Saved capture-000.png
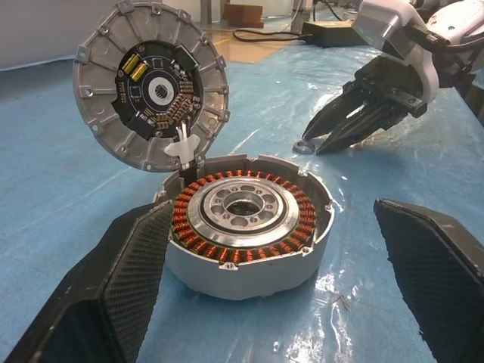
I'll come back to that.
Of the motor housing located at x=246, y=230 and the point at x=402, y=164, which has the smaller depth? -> the motor housing located at x=246, y=230
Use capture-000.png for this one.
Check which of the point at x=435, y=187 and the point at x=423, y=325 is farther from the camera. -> the point at x=435, y=187
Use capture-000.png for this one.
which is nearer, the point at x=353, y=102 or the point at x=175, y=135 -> the point at x=175, y=135
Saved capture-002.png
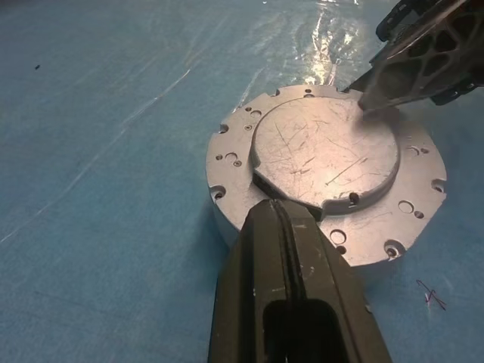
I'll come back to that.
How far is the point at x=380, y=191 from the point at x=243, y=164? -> 0.052 m
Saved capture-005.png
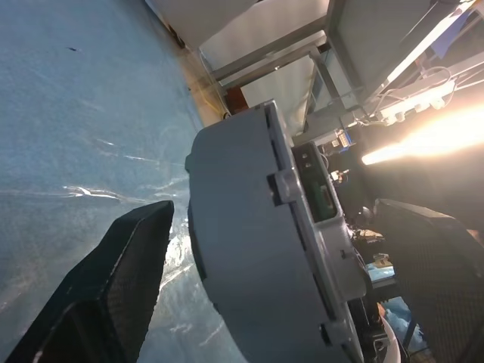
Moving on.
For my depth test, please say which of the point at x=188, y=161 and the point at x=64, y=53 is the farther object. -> the point at x=64, y=53
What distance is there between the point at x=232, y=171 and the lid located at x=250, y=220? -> 0.016 m
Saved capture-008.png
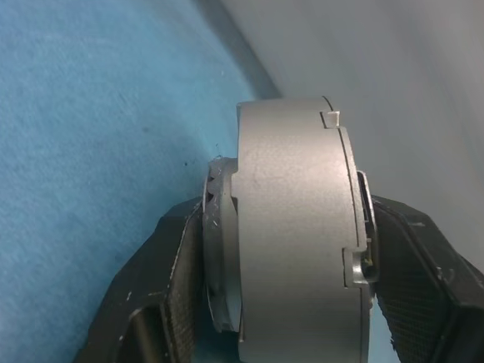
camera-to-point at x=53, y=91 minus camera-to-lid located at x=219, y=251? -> 0.034 m
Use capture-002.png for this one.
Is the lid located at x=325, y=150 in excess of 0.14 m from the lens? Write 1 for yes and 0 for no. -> 0
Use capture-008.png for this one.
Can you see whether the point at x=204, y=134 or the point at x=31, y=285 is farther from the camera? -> the point at x=204, y=134
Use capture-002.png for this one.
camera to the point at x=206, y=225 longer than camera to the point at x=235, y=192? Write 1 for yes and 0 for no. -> 1
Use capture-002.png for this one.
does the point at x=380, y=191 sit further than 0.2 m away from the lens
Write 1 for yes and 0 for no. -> 0
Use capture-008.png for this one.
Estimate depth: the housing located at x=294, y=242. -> 0.076 m
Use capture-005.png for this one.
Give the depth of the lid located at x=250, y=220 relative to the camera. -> 0.079 m
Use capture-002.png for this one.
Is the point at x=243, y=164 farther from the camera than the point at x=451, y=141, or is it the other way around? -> the point at x=451, y=141
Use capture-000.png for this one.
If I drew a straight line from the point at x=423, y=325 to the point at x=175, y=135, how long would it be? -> 0.151 m
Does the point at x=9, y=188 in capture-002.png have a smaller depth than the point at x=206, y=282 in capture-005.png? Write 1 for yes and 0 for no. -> 0
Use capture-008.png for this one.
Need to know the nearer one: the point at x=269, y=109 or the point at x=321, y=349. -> the point at x=321, y=349
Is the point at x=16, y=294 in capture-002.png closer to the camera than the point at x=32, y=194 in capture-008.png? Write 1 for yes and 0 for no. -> 0
